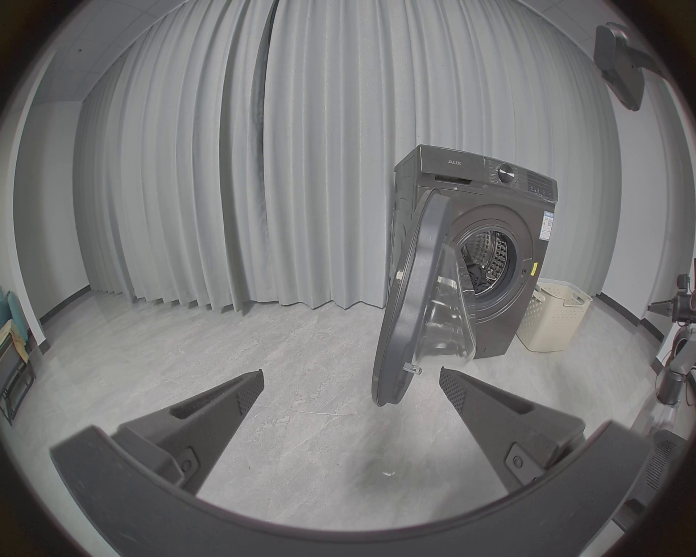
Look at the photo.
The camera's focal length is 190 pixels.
<question>distance from camera to point column 331, row 129? Round it.</question>
<answer>Roughly 82 cm from the viewpoint.</answer>
<question>distance from camera to point column 442, row 179? Round it.</question>
<answer>Roughly 48 cm from the viewpoint.</answer>
<question>distance from camera to point column 396, row 296? Round it.</question>
<answer>Roughly 21 cm from the viewpoint.</answer>
<question>distance from camera to point column 479, row 266? Round it.</question>
<answer>Roughly 76 cm from the viewpoint.</answer>
